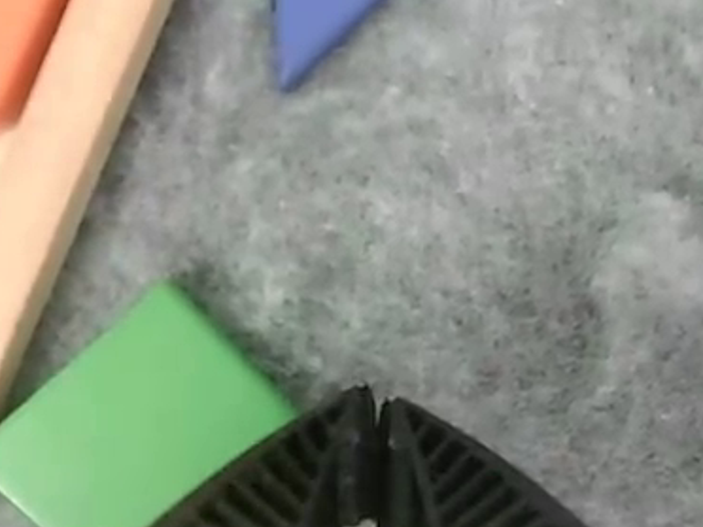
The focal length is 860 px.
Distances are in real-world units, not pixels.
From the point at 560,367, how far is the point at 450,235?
0.088ft

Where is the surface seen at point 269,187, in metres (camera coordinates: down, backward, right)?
(-0.011, -0.129, -0.012)

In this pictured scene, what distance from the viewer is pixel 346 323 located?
130mm

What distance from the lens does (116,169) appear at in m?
0.128

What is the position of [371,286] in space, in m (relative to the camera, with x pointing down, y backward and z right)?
(0.003, -0.130, 0.003)

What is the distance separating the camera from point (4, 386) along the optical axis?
0.126 meters

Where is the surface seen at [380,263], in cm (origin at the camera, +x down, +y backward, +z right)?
(0.0, -13.0, 0.4)

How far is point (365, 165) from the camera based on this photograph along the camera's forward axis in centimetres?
13.0

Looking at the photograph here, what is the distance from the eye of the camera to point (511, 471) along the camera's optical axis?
0.344 feet

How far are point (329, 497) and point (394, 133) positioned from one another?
5.5cm

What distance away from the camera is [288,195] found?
129 mm

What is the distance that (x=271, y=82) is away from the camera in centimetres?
12.9

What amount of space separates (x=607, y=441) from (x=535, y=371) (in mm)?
16

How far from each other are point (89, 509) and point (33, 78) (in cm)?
5.9

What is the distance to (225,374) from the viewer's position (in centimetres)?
11.8

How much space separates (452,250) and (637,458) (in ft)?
0.145

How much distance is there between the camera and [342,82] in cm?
12.9

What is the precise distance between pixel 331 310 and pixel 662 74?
0.063 meters
